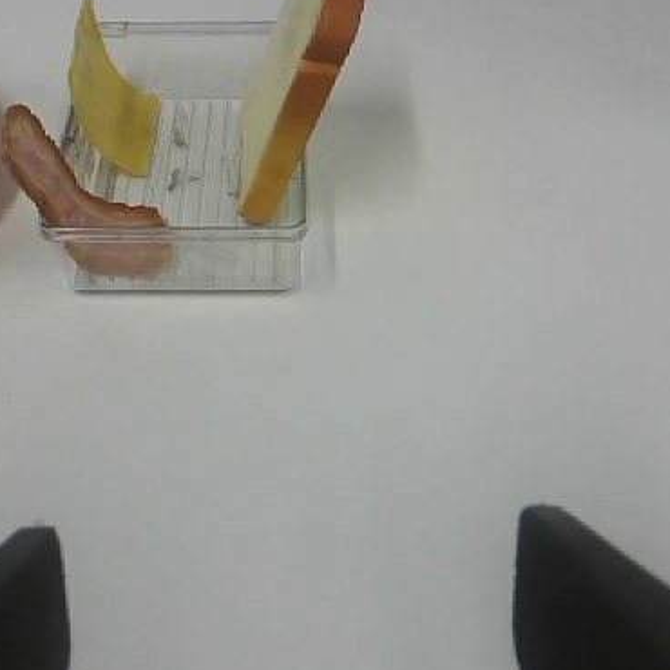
Lining up with the slice at 319,19 — what's the left/right and up/down move for the gripper in centimetres? Answer in JSON. Use signs: + is right and up.
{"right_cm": 2.5, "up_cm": 6.3}
The slice at 319,19 — how far ahead of the fingertips along the approach axis in centimetres? Answer in JSON.
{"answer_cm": 32.3}
